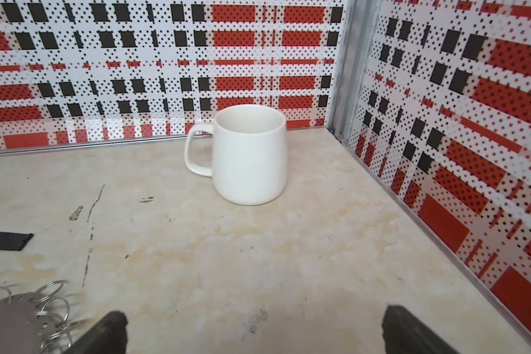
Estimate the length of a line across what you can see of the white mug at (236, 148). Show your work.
True span ≈ 11.1 cm
Edge pixels: (236, 105), (236, 203)
Apparent span = 203 − 105 = 98 px
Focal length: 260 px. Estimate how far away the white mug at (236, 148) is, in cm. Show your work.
Depth = focal length × true span / apparent span = 260 × 11.1 / 98 = 29.4 cm
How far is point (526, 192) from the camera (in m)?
0.25
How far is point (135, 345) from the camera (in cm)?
19.4
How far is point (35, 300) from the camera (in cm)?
21.9
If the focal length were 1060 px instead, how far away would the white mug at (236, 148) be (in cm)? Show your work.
Depth = focal length × true span / apparent span = 1060 × 11.1 / 98 = 120.1 cm
